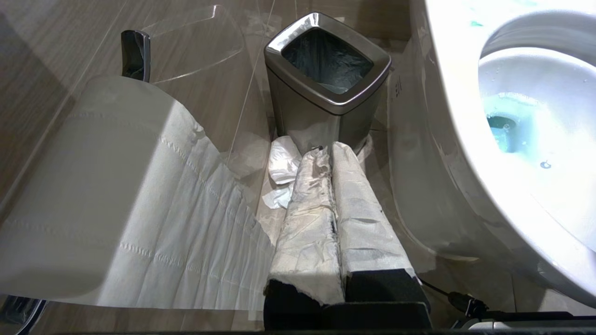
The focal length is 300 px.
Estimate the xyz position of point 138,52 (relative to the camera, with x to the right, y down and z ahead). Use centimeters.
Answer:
(-8.2, -5.9, 15.2)

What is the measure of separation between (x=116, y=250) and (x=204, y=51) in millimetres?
324

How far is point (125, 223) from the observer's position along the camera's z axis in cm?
12.8

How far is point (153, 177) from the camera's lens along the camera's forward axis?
0.471 ft

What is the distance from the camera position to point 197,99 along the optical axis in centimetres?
37.7

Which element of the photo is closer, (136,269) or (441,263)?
(136,269)

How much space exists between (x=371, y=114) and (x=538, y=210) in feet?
1.240

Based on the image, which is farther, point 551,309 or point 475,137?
point 551,309

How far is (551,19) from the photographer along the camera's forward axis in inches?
17.90

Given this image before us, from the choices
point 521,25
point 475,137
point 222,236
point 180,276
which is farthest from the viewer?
point 521,25

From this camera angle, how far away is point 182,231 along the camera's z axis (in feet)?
0.570

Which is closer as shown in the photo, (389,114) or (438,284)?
(438,284)

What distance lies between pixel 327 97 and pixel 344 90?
129 mm

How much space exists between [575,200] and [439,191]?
0.671ft

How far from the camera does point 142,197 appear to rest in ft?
0.447

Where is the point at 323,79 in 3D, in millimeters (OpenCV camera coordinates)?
(53, -209, 695)

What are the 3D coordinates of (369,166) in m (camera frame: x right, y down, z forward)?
(0.184, -0.012, 0.803)

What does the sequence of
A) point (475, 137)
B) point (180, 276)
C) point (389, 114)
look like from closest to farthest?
1. point (180, 276)
2. point (475, 137)
3. point (389, 114)

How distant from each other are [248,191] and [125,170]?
52.5 centimetres

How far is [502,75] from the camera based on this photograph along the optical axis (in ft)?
1.656

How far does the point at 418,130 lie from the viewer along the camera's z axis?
62.0cm

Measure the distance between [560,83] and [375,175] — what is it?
40.5cm

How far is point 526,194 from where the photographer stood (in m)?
0.324
